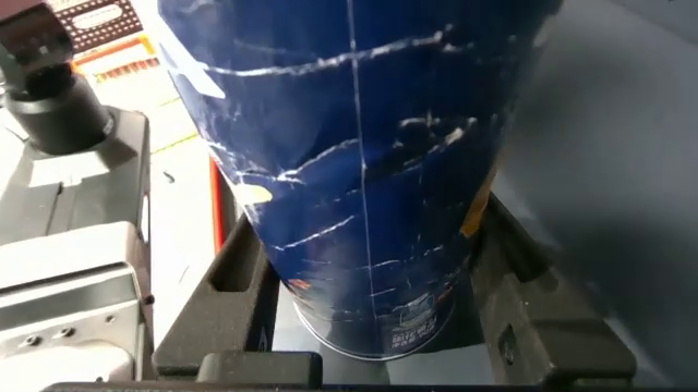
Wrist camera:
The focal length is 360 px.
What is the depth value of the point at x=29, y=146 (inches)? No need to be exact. 16 inches
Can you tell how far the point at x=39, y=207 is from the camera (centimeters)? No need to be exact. 36 centimeters
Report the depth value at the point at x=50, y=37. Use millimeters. 345 millimeters
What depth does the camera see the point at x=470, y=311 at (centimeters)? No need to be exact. 14 centimeters
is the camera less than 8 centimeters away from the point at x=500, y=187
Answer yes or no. no
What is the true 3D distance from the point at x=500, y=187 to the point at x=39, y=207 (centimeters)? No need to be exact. 44 centimeters
